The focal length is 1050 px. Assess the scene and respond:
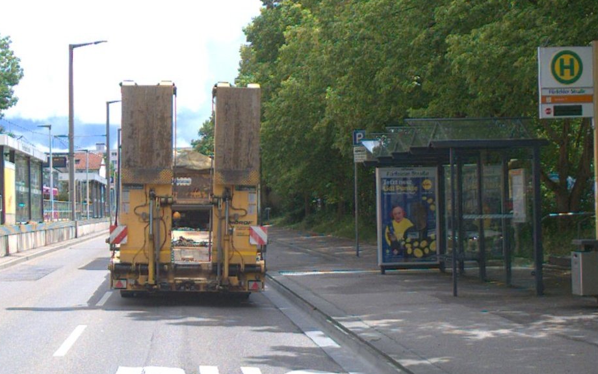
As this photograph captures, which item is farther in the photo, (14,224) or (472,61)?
(14,224)

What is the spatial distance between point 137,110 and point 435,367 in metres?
8.14

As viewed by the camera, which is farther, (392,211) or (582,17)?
(392,211)

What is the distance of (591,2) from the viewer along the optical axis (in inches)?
660

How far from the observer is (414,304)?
1544 centimetres

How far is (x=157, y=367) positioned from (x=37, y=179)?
98.7 ft

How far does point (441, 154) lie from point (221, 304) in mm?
5254

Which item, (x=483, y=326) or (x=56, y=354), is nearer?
(x=56, y=354)

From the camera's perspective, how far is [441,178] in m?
22.8

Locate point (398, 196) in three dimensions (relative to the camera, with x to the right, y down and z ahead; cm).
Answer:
(212, 20, 2270)

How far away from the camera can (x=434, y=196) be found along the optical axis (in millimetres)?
22798

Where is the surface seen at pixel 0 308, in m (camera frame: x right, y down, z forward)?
(-4.67, 1.81, 16.10)

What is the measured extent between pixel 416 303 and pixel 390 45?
5.85m

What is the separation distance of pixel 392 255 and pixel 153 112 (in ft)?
26.4

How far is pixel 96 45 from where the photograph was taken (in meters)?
53.3

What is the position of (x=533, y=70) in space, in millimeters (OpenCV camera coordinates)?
(3545, -1690, 16445)

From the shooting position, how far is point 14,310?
15845 mm

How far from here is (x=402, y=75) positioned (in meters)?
21.0

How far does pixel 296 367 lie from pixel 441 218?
1269 cm

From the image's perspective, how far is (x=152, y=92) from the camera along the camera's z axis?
16.3 m

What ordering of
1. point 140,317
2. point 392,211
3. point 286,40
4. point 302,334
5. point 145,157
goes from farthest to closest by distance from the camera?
point 286,40
point 392,211
point 145,157
point 140,317
point 302,334

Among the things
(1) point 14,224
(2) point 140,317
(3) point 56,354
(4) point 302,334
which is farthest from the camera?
(1) point 14,224

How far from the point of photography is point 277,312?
54.3 feet
